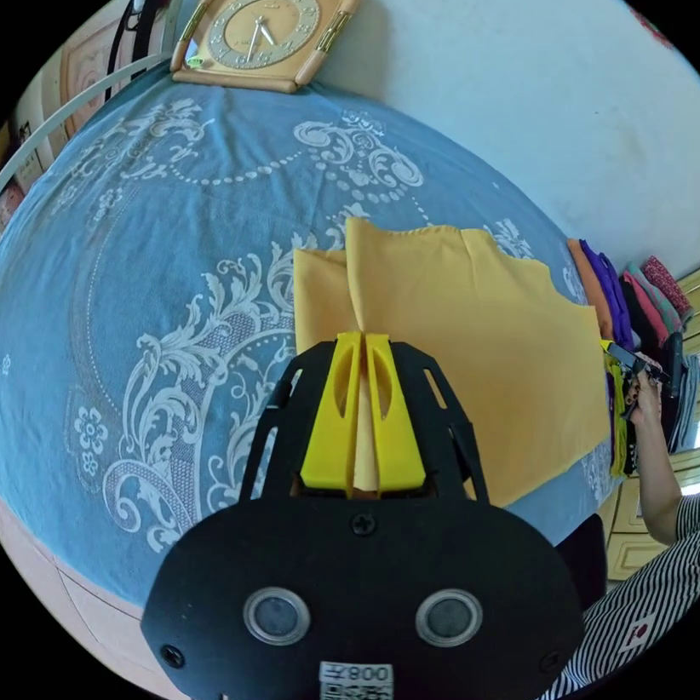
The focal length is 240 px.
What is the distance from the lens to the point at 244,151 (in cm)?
43.0

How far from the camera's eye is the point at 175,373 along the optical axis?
289 mm

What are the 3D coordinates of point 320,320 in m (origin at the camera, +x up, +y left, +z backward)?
(0.045, 0.045, -0.363)

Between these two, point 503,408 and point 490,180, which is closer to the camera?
point 503,408

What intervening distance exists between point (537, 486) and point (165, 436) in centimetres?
79.4

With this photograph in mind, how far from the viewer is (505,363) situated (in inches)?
19.05

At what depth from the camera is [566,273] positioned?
892 mm

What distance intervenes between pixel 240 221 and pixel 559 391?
940mm

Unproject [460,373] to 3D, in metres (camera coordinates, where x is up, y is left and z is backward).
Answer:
(-0.046, -0.214, -0.435)

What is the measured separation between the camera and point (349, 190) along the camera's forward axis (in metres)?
0.499

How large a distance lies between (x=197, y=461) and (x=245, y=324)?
0.688ft

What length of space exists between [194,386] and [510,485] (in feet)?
2.112

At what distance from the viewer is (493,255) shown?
52.4 cm

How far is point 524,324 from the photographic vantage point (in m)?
0.538

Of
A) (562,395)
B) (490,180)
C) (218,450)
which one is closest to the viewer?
(218,450)

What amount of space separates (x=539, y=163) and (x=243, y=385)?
1656 millimetres

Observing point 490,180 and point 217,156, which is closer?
point 217,156

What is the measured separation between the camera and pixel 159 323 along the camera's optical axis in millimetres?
296

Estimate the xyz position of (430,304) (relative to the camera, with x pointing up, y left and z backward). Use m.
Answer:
(0.090, -0.158, -0.450)

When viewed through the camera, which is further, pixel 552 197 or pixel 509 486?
pixel 552 197

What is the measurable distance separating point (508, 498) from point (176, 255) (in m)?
0.826

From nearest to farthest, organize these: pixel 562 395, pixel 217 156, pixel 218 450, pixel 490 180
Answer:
pixel 218 450, pixel 217 156, pixel 562 395, pixel 490 180

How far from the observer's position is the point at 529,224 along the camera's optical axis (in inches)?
33.43
